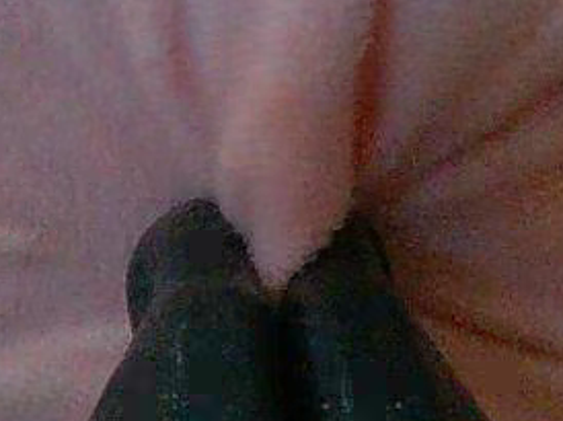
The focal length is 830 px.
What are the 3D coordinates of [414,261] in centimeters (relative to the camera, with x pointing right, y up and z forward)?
(1.5, -0.6, 9.9)

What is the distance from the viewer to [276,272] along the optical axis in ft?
0.262

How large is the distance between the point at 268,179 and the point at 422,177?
19 millimetres

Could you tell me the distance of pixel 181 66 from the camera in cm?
8.8

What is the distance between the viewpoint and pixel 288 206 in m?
0.080

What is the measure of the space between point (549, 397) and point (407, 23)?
0.052 m

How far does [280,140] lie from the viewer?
3.17 inches

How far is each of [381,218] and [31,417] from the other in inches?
2.17

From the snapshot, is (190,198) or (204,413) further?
(190,198)

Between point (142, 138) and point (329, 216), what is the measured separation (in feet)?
0.083

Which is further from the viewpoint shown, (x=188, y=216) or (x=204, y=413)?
(x=188, y=216)

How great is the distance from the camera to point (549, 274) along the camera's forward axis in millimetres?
99

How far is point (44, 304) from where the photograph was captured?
10.7 centimetres

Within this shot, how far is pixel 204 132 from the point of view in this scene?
0.292ft

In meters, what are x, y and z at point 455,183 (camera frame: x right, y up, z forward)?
(0.018, 0.003, 0.092)

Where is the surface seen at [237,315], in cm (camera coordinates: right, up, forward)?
(-0.4, -0.9, 7.0)

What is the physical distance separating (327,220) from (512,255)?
27 mm

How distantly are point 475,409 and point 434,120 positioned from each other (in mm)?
30

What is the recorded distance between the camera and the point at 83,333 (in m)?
0.108

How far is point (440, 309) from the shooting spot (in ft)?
0.339

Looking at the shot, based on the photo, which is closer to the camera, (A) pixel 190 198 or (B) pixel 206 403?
(B) pixel 206 403
